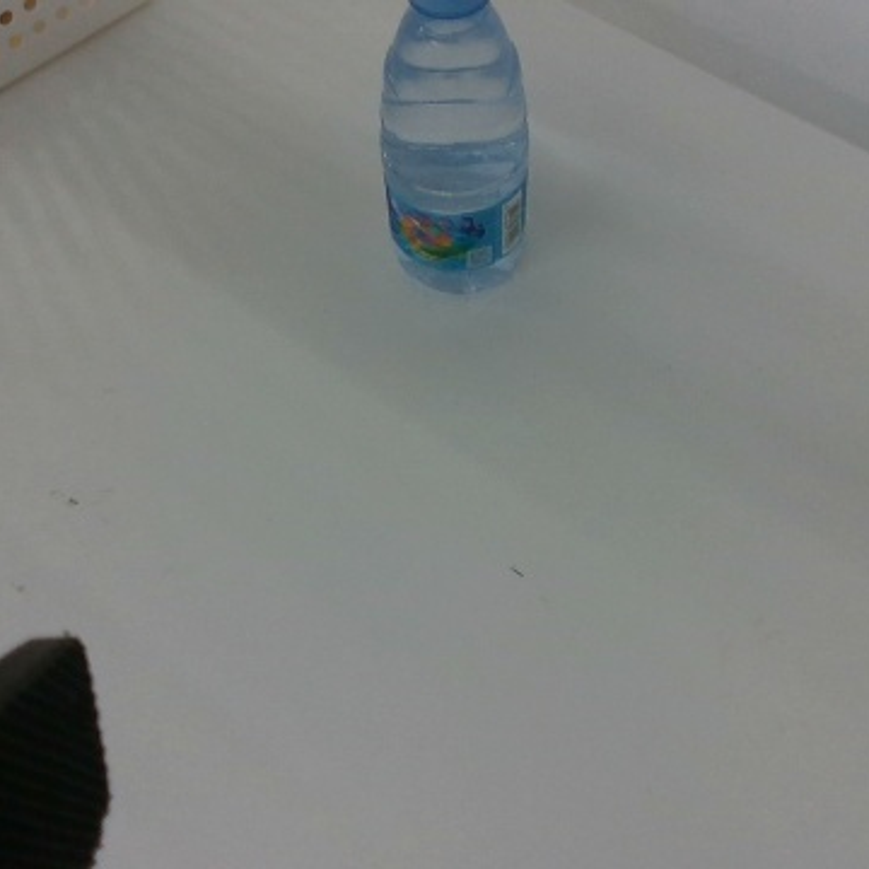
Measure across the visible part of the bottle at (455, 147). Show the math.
Real size ≈ 6.5 cm
Opposite edges: (382, 147), (527, 147)
Size in pixels = 527 - 382 = 145 px
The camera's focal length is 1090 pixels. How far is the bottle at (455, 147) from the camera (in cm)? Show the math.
Distance from the camera = focal length · real size / size in pixels = 1090 · 6.5 / 145 = 48.9 cm
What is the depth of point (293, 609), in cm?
45.5
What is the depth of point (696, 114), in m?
0.610
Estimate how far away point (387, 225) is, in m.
0.567
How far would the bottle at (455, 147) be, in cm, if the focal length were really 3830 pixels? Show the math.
Distance from the camera = focal length · real size / size in pixels = 3830 · 6.5 / 145 = 171.7 cm
